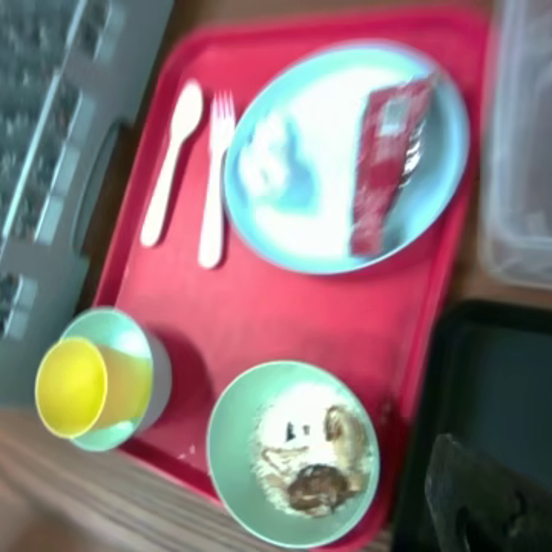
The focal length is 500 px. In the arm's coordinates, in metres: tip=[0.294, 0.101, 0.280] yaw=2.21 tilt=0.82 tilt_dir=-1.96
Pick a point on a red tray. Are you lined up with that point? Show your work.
Red tray: at (229, 315)
Where the gripper would land if it went straight down: (404, 417)
Error right in the image ≈ -0.135 m
Error up in the image ≈ 0.080 m
Image right, in the arm's axes = (cos(yaw), sin(yaw)) = (cos(2.21), sin(2.21)) = (-0.597, 0.803)
Image up, in the arm's axes = (-sin(yaw), cos(yaw)) = (-0.803, -0.597)
Move = error right × image right + error up × image up = -0.135 × (-0.597, 0.803) + 0.080 × (-0.803, -0.597) = (0.016, -0.156) m
New position = tip + move = (0.294, 0.101) + (0.016, -0.156) = (0.310, -0.055) m
Length of the move = √(0.016² + (-0.156)²) = 0.157 m
Lined up (within 0.02 m)? 0.157 ≥ 0.02, so no
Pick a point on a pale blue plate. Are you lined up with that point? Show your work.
Pale blue plate: at (293, 224)
Where the gripper would land if it went straight down: (404, 417)
Error right in the image ≈ -0.073 m
Error up in the image ≈ 0.149 m
Image right, in the arm's axes = (cos(yaw), sin(yaw)) = (cos(2.21), sin(2.21)) = (-0.597, 0.803)
Image up, in the arm's axes = (-sin(yaw), cos(yaw)) = (-0.803, -0.597)
Move = error right × image right + error up × image up = -0.073 × (-0.597, 0.803) + 0.149 × (-0.803, -0.597) = (-0.076, -0.148) m
New position = tip + move = (0.294, 0.101) + (-0.076, -0.148) = (0.218, -0.047) m
Length of the move = √((-0.076)² + (-0.148)²) = 0.166 m
Lined up (within 0.02 m)? 0.166 ≥ 0.02, so no
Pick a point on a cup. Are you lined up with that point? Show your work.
Cup: at (92, 377)
Where the gripper would land if it went straight down: (404, 417)
Error right in the image ≈ -0.233 m
Error up in the image ≈ 0.027 m
Image right, in the arm's axes = (cos(yaw), sin(yaw)) = (cos(2.21), sin(2.21)) = (-0.597, 0.803)
Image up, in the arm's axes = (-sin(yaw), cos(yaw)) = (-0.803, -0.597)
Move = error right × image right + error up × image up = -0.233 × (-0.597, 0.803) + 0.027 × (-0.803, -0.597) = (0.117, -0.203) m
New position = tip + move = (0.294, 0.101) + (0.117, -0.203) = (0.411, -0.102) m
Length of the move = √(0.117² + (-0.203)²) = 0.234 m
Lined up (within 0.02 m)? 0.234 ≥ 0.02, so no
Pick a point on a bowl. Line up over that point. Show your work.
Bowl: at (229, 445)
Where the gripper would land if it went straight down: (404, 417)
Error right in the image ≈ -0.123 m
Error up in the image ≈ -0.022 m
Image right, in the arm's axes = (cos(yaw), sin(yaw)) = (cos(2.21), sin(2.21)) = (-0.597, 0.803)
Image up, in the arm's axes = (-sin(yaw), cos(yaw)) = (-0.803, -0.597)
Move = error right × image right + error up × image up = -0.123 × (-0.597, 0.803) + (-0.022) × (-0.803, -0.597) = (0.091, -0.086) m
New position = tip + move = (0.294, 0.101) + (0.091, -0.086) = (0.385, 0.015) m
Length of the move = √(0.091² + (-0.086)²) = 0.125 m
Lined up before the move (within 0.02 m)? 0.125 ≥ 0.02, so no
